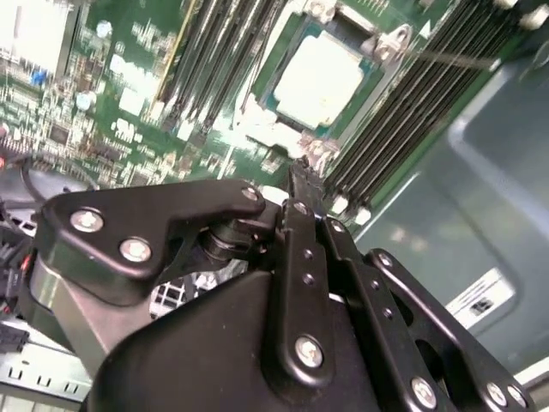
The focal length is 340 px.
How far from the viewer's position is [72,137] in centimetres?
22.6

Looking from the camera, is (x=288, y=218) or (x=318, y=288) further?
(x=288, y=218)

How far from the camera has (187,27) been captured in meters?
0.19

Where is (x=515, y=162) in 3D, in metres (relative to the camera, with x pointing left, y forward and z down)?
(-0.124, 0.172, -0.021)

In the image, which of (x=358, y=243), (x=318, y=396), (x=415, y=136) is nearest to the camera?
(x=318, y=396)

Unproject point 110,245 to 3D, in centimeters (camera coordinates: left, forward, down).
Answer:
(3.2, 6.7, 0.8)

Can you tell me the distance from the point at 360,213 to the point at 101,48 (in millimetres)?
195

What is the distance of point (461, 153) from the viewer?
20.6cm

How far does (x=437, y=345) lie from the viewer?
3.87 inches

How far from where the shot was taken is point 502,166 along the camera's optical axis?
0.18m

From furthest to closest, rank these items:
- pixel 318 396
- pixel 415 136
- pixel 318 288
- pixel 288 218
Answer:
pixel 415 136 > pixel 288 218 > pixel 318 288 > pixel 318 396

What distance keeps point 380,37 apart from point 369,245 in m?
0.14

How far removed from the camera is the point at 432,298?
10.9 centimetres

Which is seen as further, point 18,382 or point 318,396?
point 18,382

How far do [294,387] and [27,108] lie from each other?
24.4 centimetres

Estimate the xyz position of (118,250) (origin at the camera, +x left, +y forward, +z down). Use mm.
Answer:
(31, 67, 9)

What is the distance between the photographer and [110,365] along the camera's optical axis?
5.3 cm

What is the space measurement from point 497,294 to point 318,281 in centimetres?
10.9

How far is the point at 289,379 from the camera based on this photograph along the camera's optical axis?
0.06m

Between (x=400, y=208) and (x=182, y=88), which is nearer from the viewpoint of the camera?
(x=182, y=88)

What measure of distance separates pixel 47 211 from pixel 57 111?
187mm

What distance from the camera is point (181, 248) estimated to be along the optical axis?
3.88 inches

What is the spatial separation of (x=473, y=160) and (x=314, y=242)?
0.14 m
